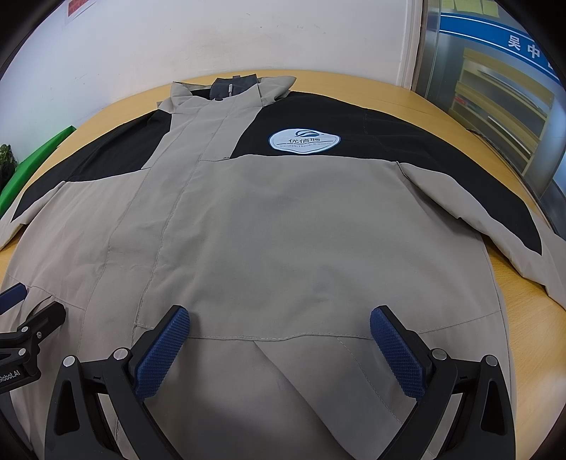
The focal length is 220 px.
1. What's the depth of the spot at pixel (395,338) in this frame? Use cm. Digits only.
7.8
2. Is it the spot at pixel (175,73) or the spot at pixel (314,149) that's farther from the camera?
spot at pixel (175,73)
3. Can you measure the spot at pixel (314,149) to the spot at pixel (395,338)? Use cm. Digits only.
19.2
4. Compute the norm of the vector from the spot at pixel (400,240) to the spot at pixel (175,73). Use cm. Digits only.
97.9
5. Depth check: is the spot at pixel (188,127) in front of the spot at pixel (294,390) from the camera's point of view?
Nope
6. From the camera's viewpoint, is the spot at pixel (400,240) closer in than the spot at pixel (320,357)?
Nope
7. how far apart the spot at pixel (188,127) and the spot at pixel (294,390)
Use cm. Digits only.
31.8
